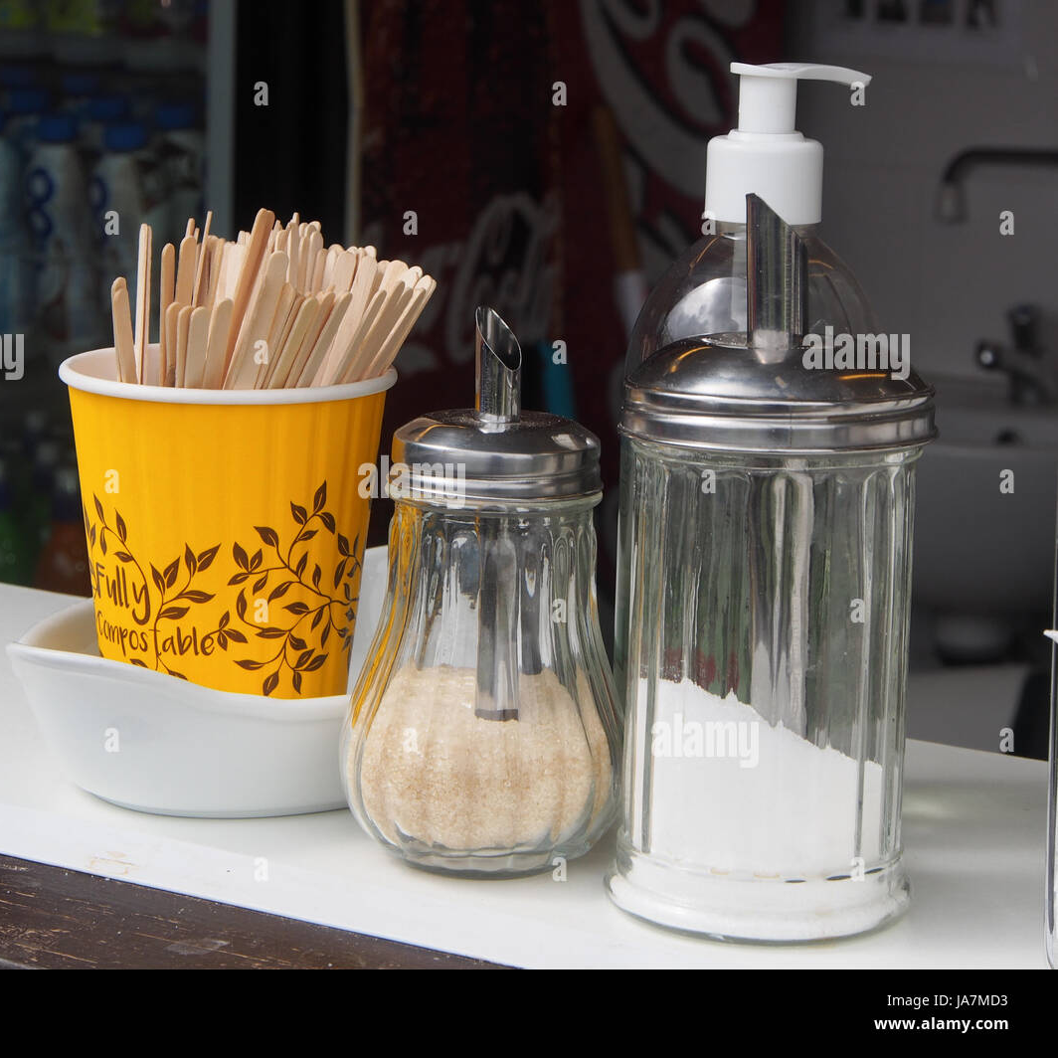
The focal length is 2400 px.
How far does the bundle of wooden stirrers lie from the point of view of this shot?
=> 615 mm
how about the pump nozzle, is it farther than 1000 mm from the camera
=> nope
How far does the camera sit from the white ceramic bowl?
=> 619 mm
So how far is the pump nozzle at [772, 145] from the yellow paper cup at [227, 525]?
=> 170 mm
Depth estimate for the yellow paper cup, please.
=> 629 mm
